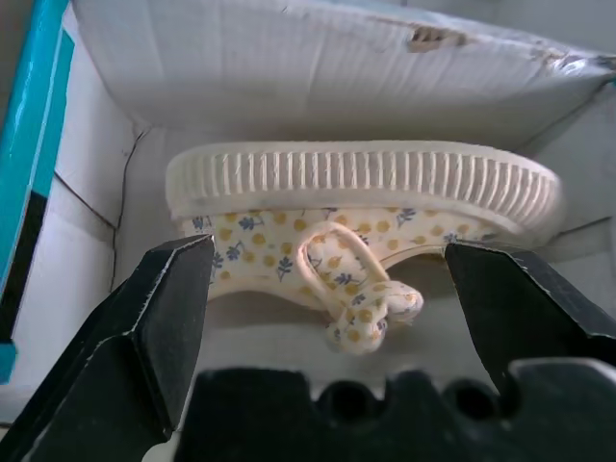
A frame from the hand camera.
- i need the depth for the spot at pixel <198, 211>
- Close to 0.155 m.
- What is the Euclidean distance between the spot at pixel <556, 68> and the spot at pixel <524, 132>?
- I'd say 0.038 m.
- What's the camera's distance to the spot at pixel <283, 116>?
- About 0.186 m from the camera.
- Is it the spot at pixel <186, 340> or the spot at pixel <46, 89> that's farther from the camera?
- The spot at pixel <46, 89> is deeper.
